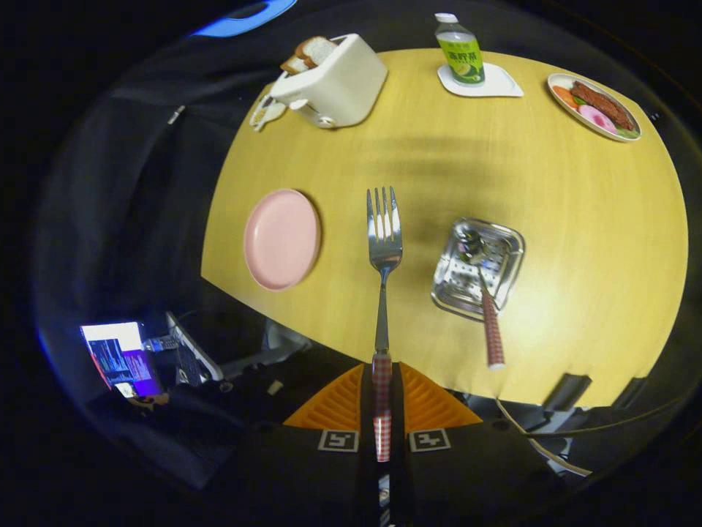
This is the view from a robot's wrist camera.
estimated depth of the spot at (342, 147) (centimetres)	40
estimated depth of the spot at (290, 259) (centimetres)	46
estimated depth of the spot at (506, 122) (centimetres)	24
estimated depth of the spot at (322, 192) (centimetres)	42
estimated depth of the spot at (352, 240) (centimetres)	39
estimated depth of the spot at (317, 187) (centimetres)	43
